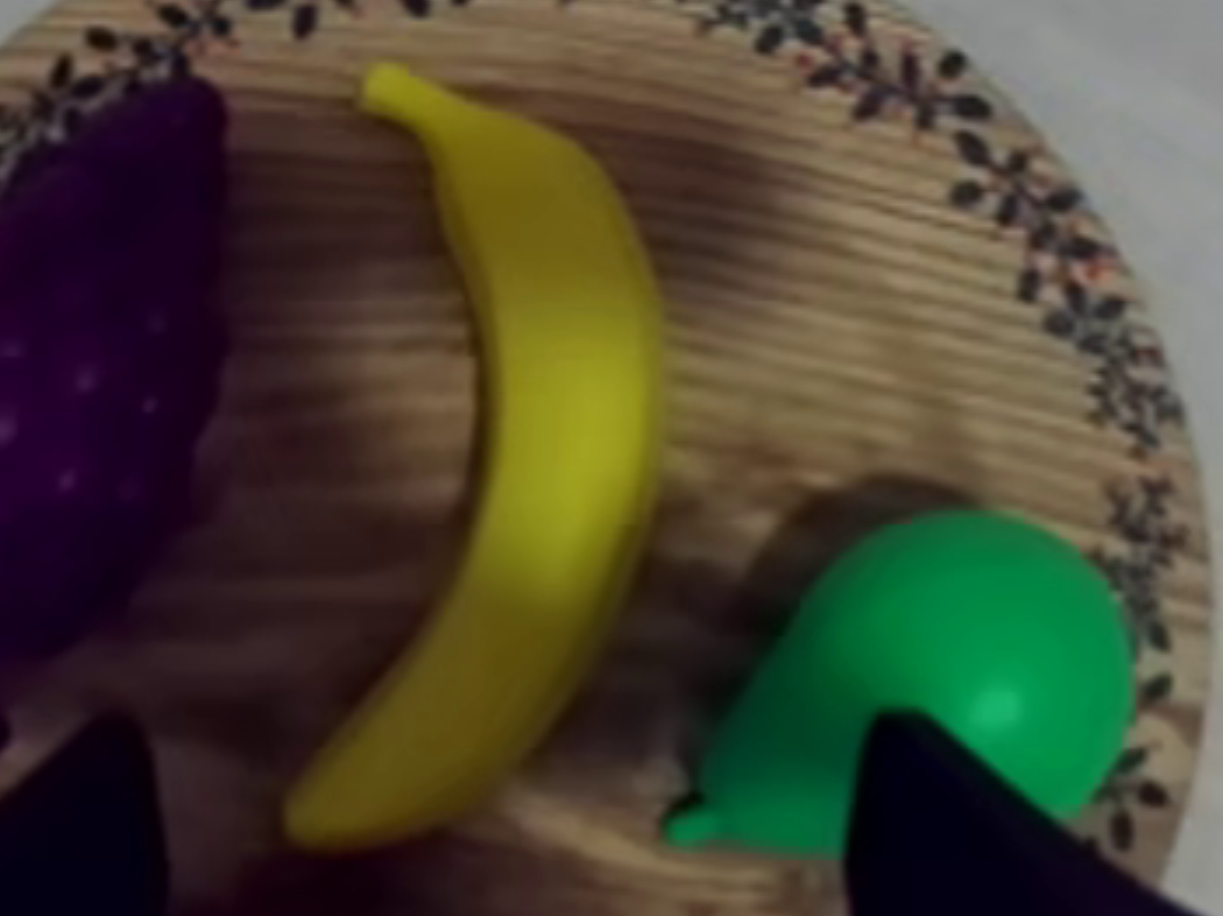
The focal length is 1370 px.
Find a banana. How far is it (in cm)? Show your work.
Pixel: (466, 700)
Edge pixels: (452, 814), (527, 119)
Size in the image = √((527 − 452)² + (814 − 119)²) = 699 px
Real size ≈ 12.8 cm
Depth = focal length × real size ÷ size in the image = 1370 × 12.8 ÷ 699 = 25.1 cm
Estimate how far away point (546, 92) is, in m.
0.26
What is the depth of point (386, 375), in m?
0.26
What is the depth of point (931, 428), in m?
0.27
